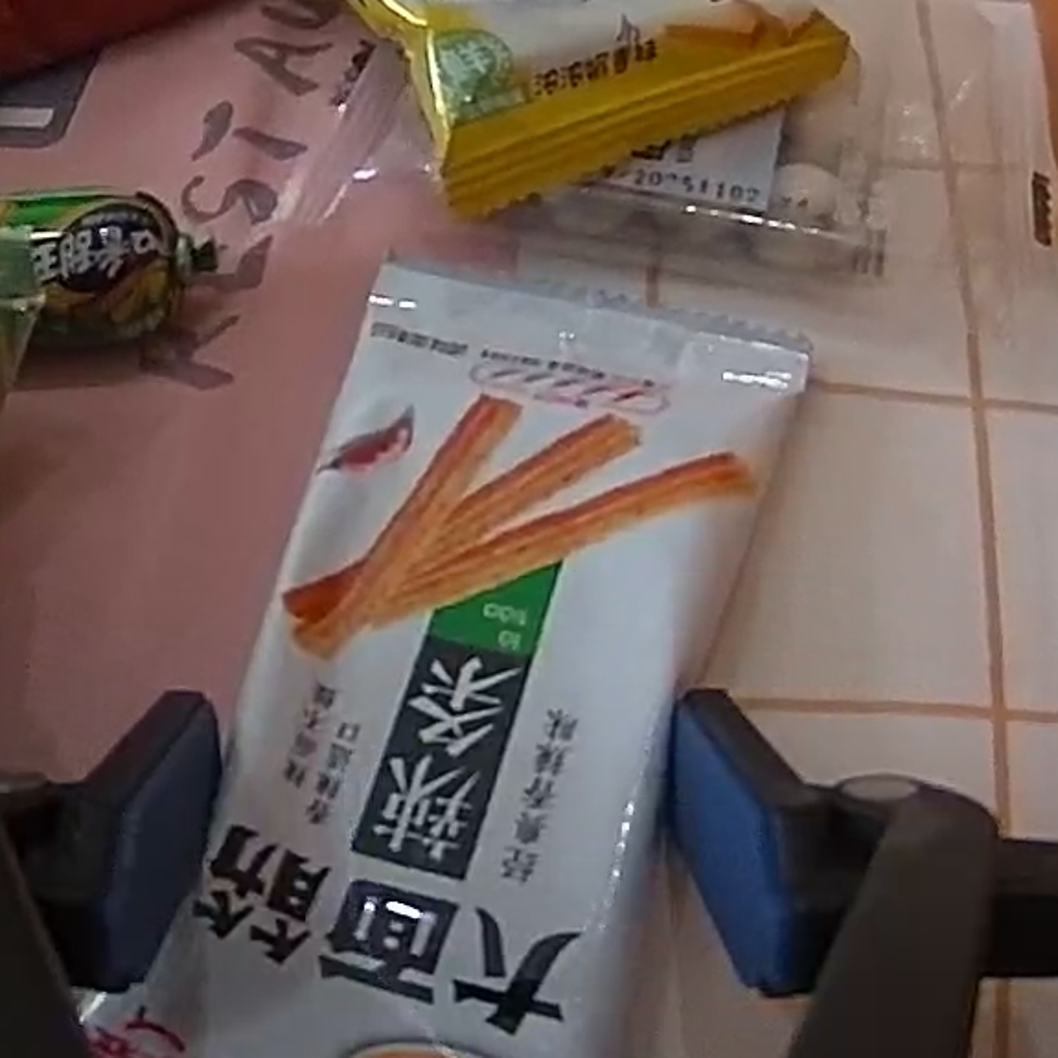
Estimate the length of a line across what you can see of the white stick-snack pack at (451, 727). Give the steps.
Actual size ≈ 4.5 cm
Opposite edges: (248, 670), (657, 785)
Size in the image = sqrt((657 - 248)^2 + (785 - 670)^2) = 425 px
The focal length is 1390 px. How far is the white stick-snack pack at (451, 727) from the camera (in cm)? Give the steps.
Distance from the camera = focal length * actual size / size in the image = 1390 * 4.5 / 425 = 14.7 cm
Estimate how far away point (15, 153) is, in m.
0.23
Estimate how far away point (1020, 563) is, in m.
0.18
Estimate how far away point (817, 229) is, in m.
0.20
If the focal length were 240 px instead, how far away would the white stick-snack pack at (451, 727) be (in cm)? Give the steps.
Distance from the camera = focal length * actual size / size in the image = 240 * 4.5 / 425 = 2.5 cm
